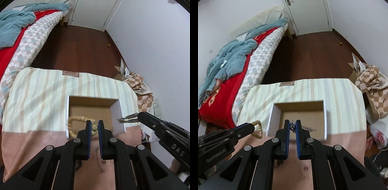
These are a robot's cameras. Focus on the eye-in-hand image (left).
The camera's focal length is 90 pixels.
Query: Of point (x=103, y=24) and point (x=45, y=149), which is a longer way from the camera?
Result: point (x=103, y=24)
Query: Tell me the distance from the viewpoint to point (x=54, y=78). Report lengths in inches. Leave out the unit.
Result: 13.3
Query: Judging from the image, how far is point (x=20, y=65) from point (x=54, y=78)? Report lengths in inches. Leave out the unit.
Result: 8.3
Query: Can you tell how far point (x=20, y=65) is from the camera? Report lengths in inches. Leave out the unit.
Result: 11.9
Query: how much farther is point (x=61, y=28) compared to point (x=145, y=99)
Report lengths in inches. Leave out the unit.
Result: 25.4
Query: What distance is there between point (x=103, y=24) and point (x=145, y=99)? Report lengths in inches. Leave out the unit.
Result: 80.7
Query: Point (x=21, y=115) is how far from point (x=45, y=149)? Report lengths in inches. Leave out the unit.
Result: 10.4
